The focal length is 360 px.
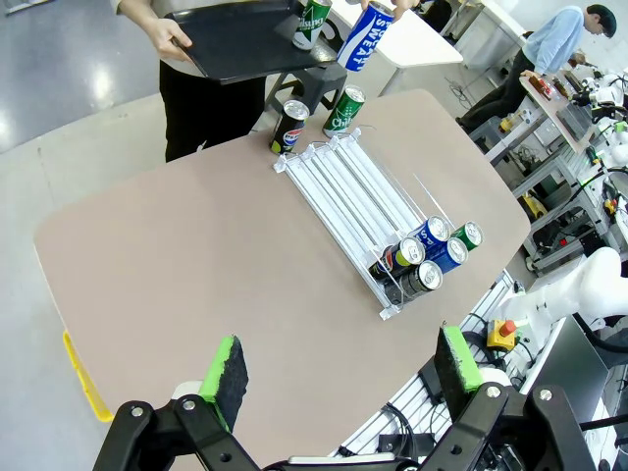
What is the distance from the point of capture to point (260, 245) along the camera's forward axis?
63.2 centimetres

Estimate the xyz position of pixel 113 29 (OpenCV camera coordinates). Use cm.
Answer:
(-136.5, -143.3, 184.6)

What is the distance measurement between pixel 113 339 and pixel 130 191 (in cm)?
26.2

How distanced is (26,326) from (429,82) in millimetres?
3290

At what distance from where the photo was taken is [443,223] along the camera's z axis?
625mm

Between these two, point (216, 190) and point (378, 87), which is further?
point (378, 87)

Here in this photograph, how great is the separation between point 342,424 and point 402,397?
273 mm

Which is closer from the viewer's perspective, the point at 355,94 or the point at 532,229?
the point at 355,94

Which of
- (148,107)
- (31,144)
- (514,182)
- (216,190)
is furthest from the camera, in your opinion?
(514,182)

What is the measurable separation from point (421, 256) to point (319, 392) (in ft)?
0.944

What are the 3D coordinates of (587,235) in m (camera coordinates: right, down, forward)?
(1.800, -0.034, 1.849)

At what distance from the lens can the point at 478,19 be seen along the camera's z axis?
2.973 meters

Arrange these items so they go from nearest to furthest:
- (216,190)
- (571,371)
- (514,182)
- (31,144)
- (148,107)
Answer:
(216,190) < (571,371) < (31,144) < (148,107) < (514,182)

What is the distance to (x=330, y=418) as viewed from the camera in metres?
0.544

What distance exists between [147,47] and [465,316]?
229.6cm

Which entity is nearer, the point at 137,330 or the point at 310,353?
the point at 137,330

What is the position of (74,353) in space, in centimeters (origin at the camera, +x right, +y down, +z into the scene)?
(-85.6, 40.6, 102.2)

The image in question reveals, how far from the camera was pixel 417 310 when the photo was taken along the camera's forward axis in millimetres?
699

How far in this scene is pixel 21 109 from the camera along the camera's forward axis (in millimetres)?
1379

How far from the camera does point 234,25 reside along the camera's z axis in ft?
2.279

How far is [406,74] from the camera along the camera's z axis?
2744 millimetres

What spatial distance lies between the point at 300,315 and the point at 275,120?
5.352ft

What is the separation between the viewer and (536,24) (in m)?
2.709
